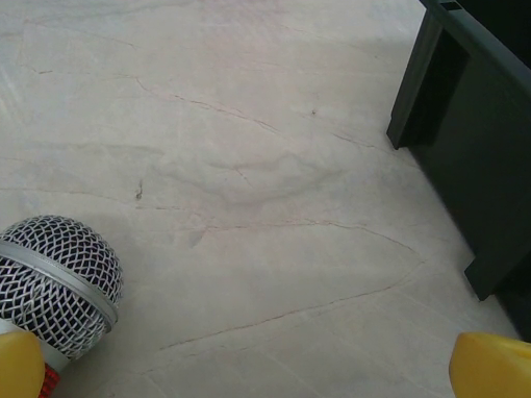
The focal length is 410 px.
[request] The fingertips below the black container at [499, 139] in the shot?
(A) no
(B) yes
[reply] B
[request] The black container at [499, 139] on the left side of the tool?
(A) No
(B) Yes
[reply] A
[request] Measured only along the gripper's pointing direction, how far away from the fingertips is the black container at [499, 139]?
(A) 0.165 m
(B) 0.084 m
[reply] B
